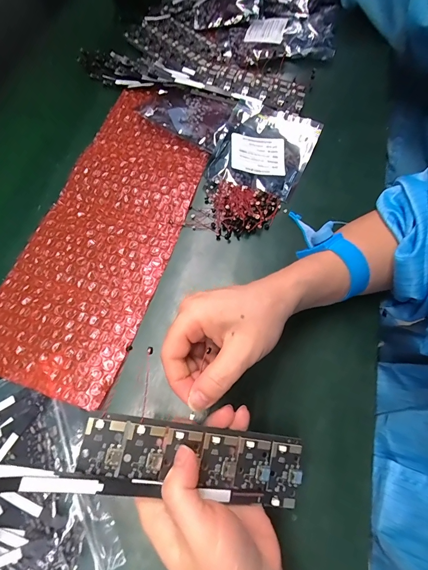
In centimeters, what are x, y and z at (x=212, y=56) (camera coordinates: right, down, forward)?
(-0.2, -30.8, 40.7)

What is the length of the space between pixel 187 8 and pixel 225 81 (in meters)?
0.203

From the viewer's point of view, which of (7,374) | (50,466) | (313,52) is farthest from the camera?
(313,52)

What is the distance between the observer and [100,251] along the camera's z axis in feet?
0.967

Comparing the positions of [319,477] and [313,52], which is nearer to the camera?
[319,477]

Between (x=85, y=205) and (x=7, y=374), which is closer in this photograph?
(x=7, y=374)

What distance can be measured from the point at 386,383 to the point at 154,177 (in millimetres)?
318

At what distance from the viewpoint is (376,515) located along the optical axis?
0.770 ft

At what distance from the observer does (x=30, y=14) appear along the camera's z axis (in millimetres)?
1080

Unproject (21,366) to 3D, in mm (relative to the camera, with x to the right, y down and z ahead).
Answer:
(-158, 67, 248)

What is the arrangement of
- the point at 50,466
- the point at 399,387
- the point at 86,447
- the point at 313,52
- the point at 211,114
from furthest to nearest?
the point at 313,52
the point at 211,114
the point at 399,387
the point at 50,466
the point at 86,447

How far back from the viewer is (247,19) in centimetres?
41.7

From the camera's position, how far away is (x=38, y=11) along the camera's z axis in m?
1.047

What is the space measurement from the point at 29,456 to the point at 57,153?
312 millimetres

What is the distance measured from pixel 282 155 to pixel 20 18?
1.376m

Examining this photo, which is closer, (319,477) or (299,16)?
(319,477)

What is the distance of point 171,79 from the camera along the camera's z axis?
0.369 m

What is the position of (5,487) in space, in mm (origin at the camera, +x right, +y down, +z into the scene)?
(-96, 94, 140)

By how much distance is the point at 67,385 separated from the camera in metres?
0.239

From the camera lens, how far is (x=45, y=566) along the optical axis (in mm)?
195

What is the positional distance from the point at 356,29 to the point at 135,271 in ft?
1.606

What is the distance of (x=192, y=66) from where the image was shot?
1.303ft

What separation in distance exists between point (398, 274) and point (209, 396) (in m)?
0.162
